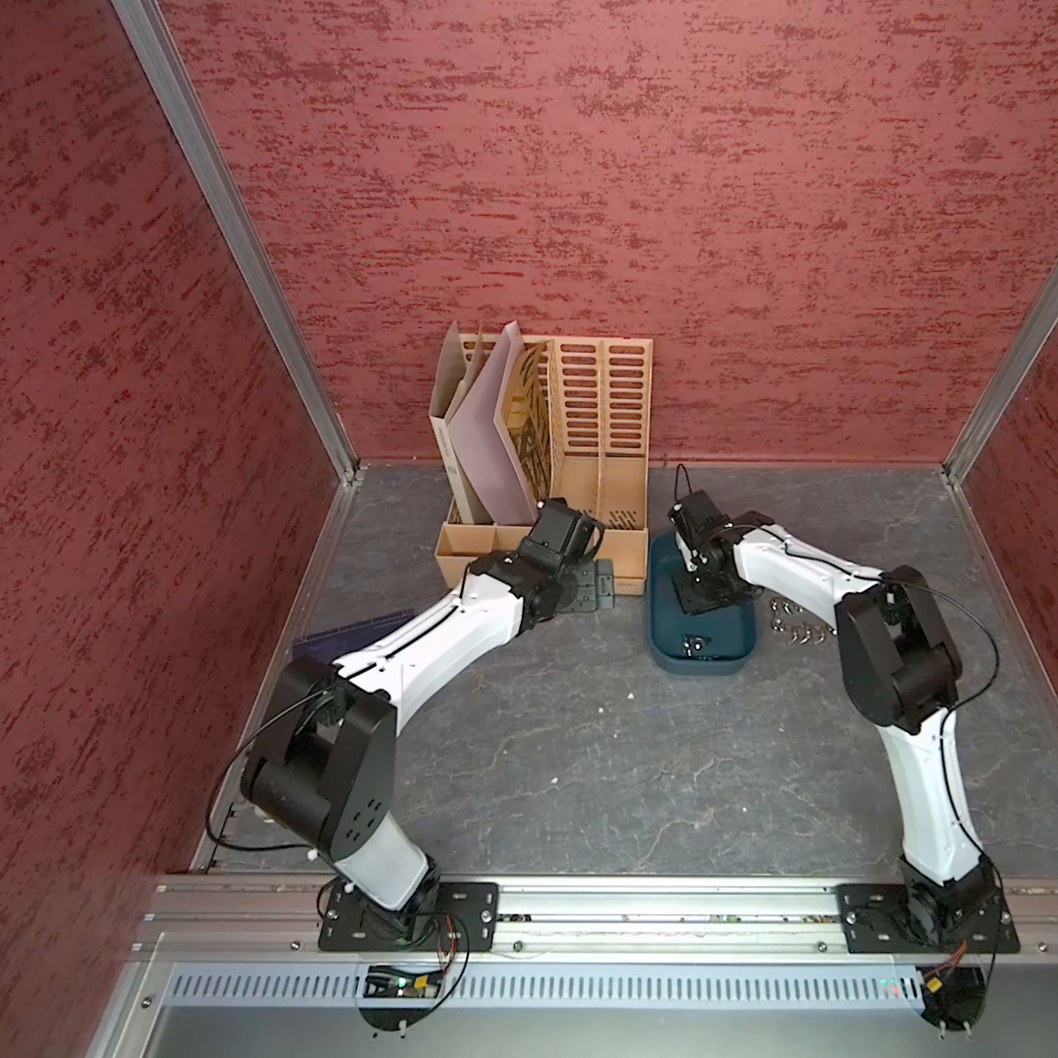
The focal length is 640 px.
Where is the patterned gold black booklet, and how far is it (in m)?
(529, 413), 1.033 m
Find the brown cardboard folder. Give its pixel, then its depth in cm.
(455, 367), 98.5 cm
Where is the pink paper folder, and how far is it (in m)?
(498, 478), 1.024 m
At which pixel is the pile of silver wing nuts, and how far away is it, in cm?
(689, 644), 97.9 cm
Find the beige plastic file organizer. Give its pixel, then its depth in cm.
(577, 413), 117.8 cm
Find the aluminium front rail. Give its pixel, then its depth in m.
(540, 916), 0.777 m
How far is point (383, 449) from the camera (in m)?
1.253
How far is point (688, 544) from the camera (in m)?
0.864
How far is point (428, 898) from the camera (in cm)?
66.7
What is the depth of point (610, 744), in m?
0.892
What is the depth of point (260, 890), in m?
0.789
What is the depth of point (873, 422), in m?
1.194
